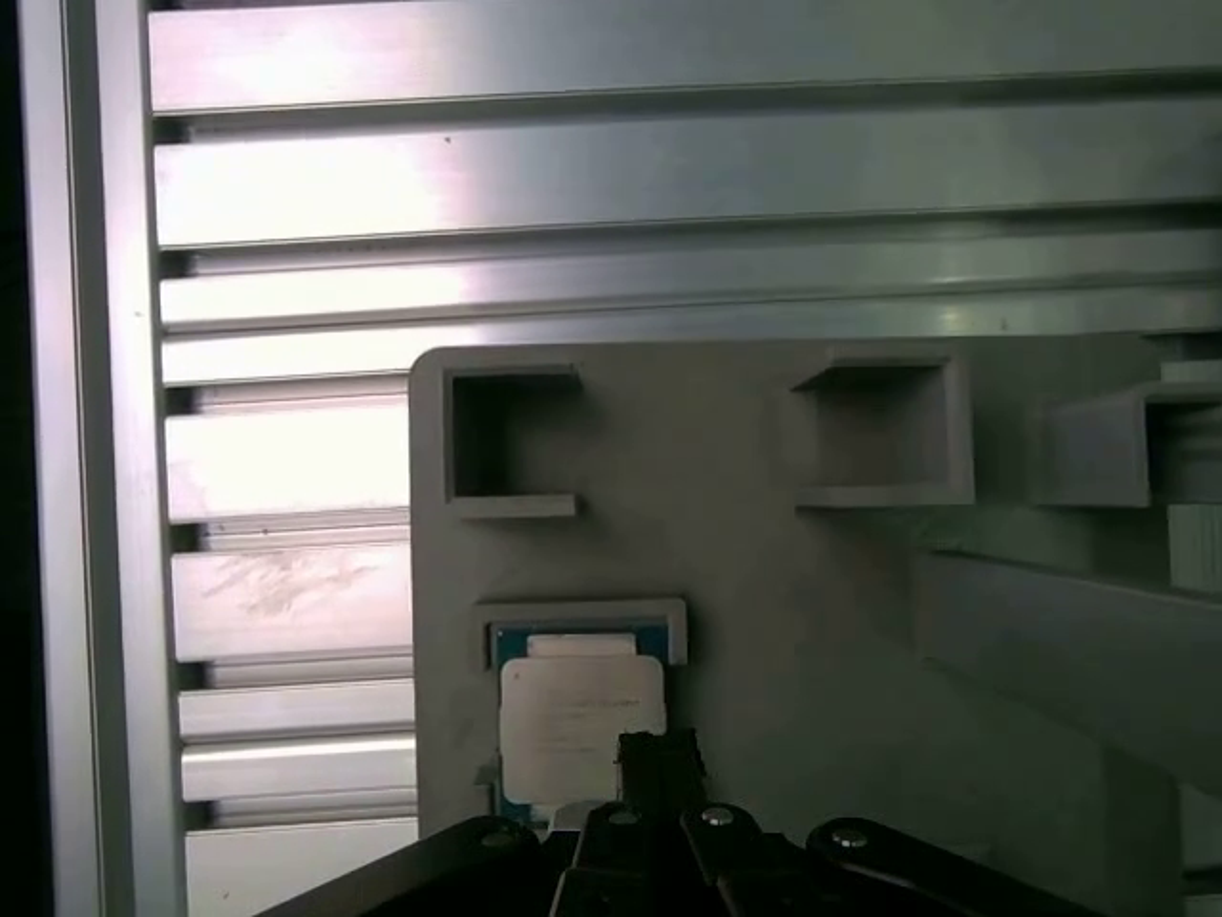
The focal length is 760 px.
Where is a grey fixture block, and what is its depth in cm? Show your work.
Position in the image: (1138, 447)
Endpoints: (1128, 390), (1128, 505)
Size in the image = 505 - 390 = 115 px
True size ≈ 2.8 cm
Depth = focal length · true size / size in the image = 760 · 2.8 / 115 = 18.5 cm
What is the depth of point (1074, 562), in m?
0.217
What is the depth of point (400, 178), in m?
0.221
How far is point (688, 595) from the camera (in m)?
0.214
